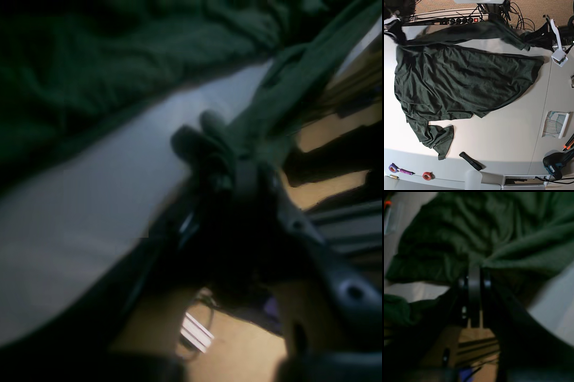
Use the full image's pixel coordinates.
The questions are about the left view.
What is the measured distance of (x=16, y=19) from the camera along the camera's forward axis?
0.194m

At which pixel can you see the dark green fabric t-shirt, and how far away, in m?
[53, 79], 0.195 m

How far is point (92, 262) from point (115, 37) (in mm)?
160

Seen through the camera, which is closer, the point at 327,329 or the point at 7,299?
the point at 327,329

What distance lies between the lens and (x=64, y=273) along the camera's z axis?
0.184 m

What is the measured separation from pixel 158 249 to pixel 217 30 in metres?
0.253

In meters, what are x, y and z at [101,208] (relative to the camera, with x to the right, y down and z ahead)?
(-0.056, 0.012, 0.199)

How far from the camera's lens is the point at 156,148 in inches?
8.80

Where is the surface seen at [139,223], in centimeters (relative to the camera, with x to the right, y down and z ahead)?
(-3.5, 2.3, 20.8)

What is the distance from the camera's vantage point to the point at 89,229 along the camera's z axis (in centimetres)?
19.4

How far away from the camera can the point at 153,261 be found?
0.073 metres

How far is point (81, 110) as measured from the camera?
0.193 metres

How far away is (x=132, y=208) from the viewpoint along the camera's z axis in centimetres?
20.8

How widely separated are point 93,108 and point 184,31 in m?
0.113

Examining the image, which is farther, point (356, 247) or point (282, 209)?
point (356, 247)

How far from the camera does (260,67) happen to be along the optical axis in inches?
11.53

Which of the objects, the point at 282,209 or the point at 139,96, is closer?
the point at 282,209

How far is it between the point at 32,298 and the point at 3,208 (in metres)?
0.053

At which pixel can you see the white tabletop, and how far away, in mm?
(80, 212), 193 mm
